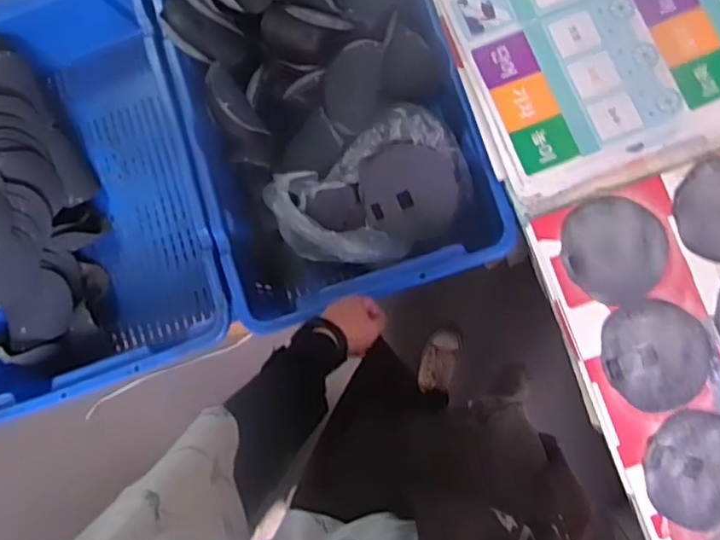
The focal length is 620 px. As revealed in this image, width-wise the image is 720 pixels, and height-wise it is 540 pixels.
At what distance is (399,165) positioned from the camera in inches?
39.81

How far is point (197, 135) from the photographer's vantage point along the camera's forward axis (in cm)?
101.3

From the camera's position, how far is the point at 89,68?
1.16 m

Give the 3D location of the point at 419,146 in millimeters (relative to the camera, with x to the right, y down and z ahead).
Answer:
(102, -205, 1004)

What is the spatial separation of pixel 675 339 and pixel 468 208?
15.08 inches

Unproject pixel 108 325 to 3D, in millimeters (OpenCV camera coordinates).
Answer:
(-438, 94, 1176)

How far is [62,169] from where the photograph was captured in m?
1.16

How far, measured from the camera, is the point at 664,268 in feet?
2.82

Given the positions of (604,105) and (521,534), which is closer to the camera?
(521,534)

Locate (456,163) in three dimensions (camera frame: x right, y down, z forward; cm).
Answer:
(16.6, -18.0, 101.3)

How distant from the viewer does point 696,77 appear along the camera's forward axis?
86.6cm

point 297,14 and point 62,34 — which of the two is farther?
point 62,34

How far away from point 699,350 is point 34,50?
1.20 metres

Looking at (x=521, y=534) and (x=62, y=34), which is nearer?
(x=521, y=534)

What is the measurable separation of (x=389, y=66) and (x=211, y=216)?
0.41 m

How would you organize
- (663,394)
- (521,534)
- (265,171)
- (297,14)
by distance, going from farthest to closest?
(265,171)
(297,14)
(663,394)
(521,534)

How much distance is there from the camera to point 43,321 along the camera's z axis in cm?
110.9

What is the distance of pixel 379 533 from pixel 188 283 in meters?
0.86

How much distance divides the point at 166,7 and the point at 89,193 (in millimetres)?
366

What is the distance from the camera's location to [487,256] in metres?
0.89

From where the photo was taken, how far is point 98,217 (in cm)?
119.3

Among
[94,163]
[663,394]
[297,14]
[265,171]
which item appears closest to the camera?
[663,394]

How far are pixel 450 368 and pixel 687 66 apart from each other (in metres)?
0.99
